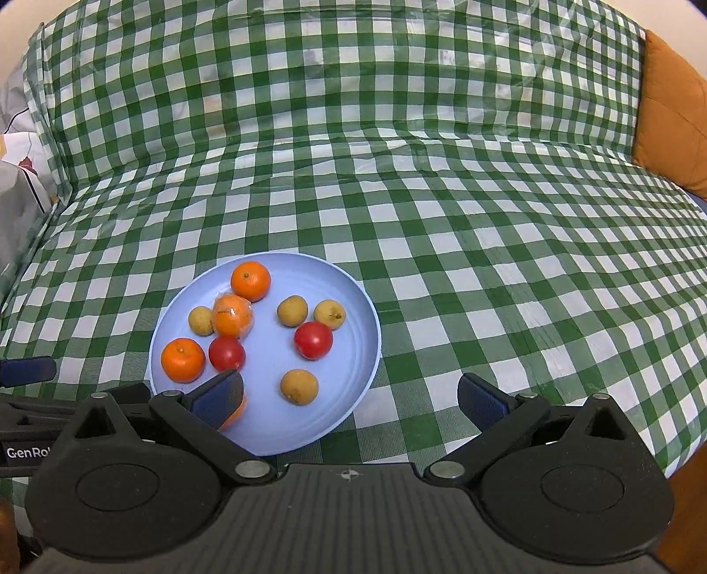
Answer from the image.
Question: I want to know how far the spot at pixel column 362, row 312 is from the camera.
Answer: Approximately 28.4 cm

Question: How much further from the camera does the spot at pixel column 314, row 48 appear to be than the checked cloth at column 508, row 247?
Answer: Approximately 9.0 cm

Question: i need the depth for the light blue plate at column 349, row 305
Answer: Approximately 29.5 cm

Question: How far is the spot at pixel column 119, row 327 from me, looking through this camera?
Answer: Approximately 29.1 cm

